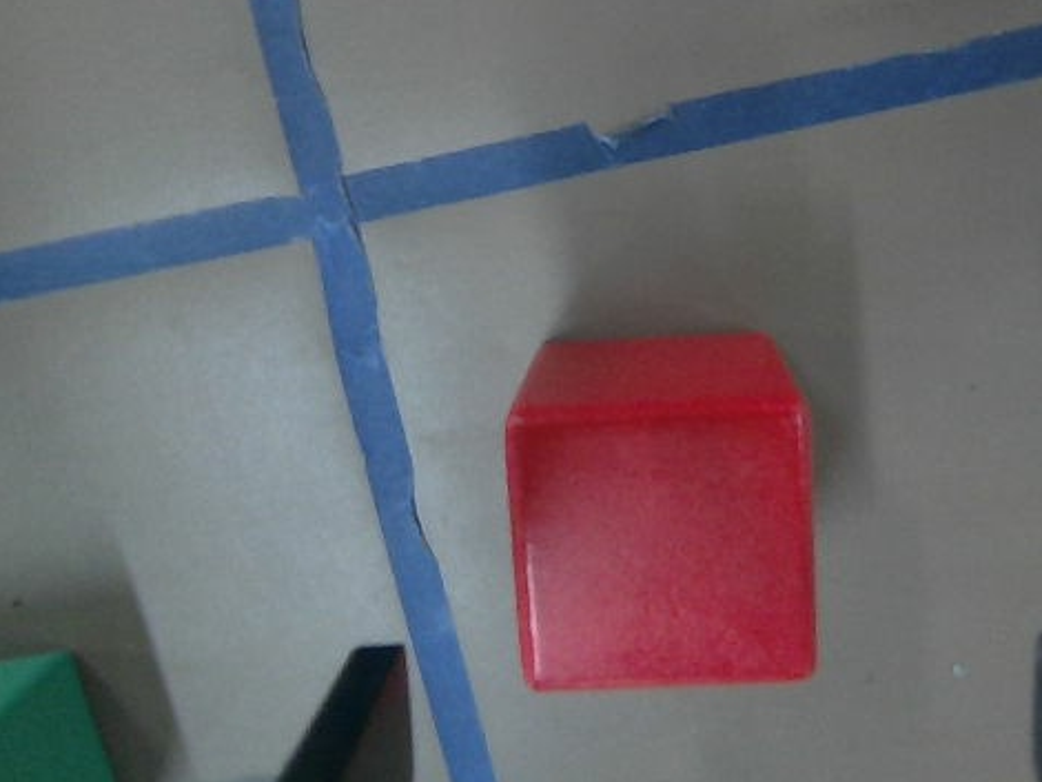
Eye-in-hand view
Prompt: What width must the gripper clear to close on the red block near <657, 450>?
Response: 4.8 cm

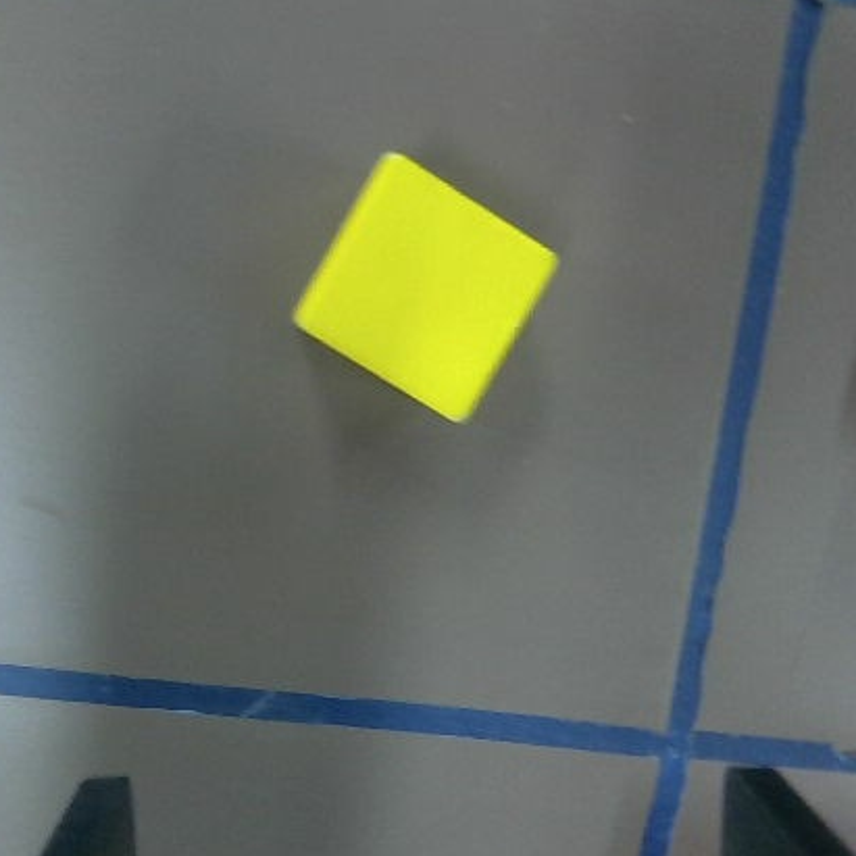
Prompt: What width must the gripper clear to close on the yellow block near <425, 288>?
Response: 5.8 cm

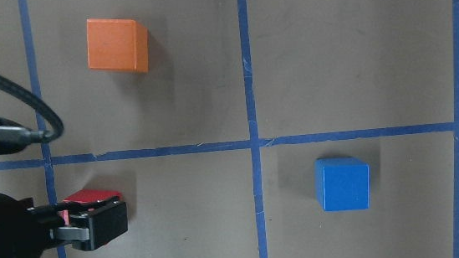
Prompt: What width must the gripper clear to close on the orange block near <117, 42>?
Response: 6.1 cm

